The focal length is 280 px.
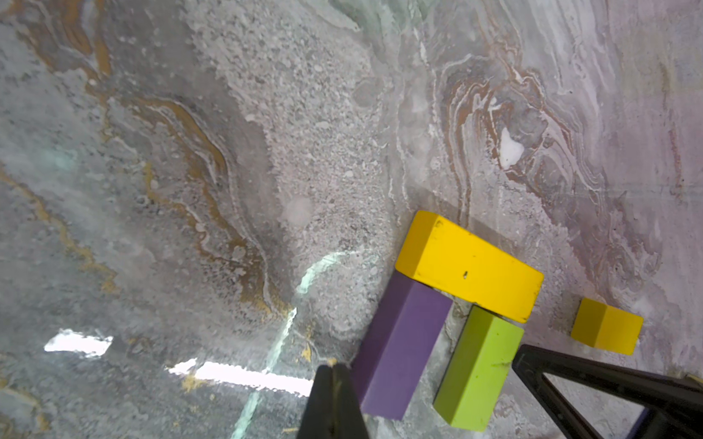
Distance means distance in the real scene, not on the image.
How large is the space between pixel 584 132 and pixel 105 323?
0.271 meters

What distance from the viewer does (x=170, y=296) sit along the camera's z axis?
0.329 feet

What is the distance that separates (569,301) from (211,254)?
0.794 ft

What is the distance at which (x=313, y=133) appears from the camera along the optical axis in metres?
0.115

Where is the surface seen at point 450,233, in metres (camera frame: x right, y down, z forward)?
(0.045, 0.006, 0.135)

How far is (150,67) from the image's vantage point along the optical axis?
0.088 m

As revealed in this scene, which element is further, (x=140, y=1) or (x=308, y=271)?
(x=308, y=271)

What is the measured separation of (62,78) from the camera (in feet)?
0.257

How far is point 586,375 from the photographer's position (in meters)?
0.168

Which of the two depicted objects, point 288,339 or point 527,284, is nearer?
point 288,339

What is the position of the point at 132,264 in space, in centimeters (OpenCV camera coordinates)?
(-7.6, 1.5, 9.3)

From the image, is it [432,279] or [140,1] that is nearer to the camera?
[140,1]

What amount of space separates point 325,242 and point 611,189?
0.222 meters

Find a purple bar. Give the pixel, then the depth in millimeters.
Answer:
(402,344), 133 millimeters

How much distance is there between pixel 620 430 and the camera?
0.288m

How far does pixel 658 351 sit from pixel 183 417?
41.2 centimetres

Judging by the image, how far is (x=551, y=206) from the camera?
0.627ft

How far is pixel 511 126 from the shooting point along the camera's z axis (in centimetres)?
16.5
